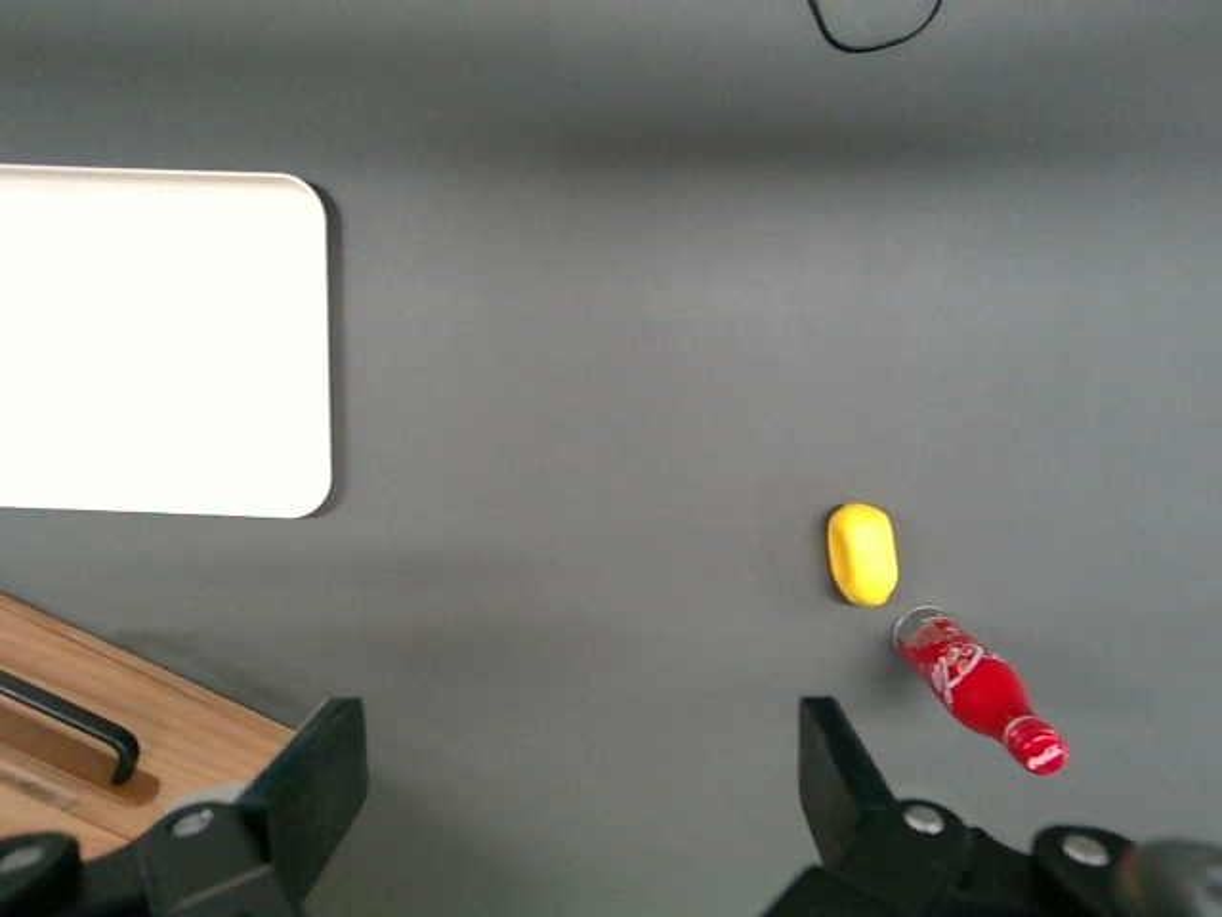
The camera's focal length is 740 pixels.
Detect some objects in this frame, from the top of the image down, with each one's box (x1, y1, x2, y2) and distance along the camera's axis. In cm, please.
- white rectangular tray: [0, 166, 330, 518], 56.7 cm
- yellow oval object: [827, 502, 899, 608], 55.0 cm
- red Coca-Cola bottle: [894, 606, 1067, 776], 48.9 cm

